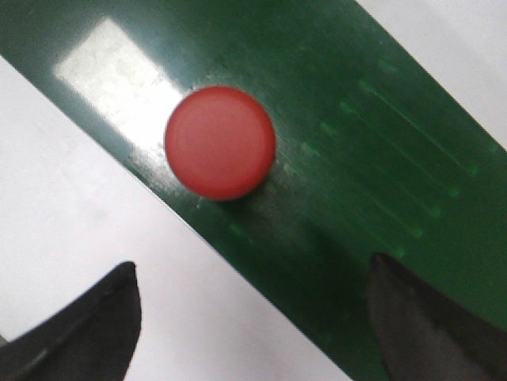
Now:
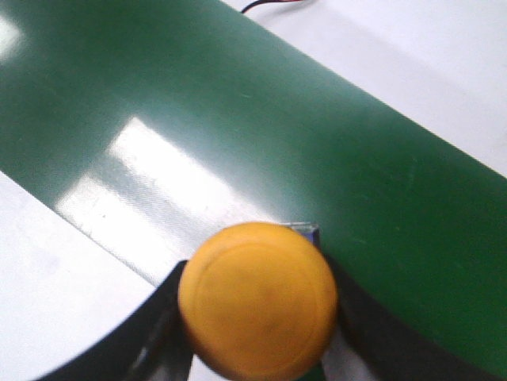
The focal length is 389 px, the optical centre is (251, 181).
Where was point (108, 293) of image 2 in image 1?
[159, 252]
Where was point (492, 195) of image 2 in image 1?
out of view
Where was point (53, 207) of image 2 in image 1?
[142, 180]
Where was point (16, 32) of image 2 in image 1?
out of view
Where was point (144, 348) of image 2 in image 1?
on the gripper
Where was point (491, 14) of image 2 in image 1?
out of view
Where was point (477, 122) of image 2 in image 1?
out of view
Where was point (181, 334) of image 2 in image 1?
on the gripper
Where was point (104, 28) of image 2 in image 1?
out of view
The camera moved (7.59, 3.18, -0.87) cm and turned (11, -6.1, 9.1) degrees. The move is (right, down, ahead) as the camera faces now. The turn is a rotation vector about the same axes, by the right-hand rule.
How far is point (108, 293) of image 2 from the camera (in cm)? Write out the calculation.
In image 1: (159, 252)
Lens distortion: small
Corrected for the turn = (159, 252) rotated by (-11, 6.1, -9.1) degrees = (217, 342)
Parallax in x = 217 - 108 = 109 px
Pixels from centre = 217 - 251 = -34 px
Depth = (focal length * move right - pixels from centre * move ahead) / parallax = (389 * 7.59 - (-34) * (-0.87)) / 109 = (2952.51 - 29.58) / 109 = 2922.93 / 109 = 26.8 cm
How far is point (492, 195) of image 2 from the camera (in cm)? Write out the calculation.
In image 1: out of view, so can't triangulate
Depth by eye ~ 19.6 cm
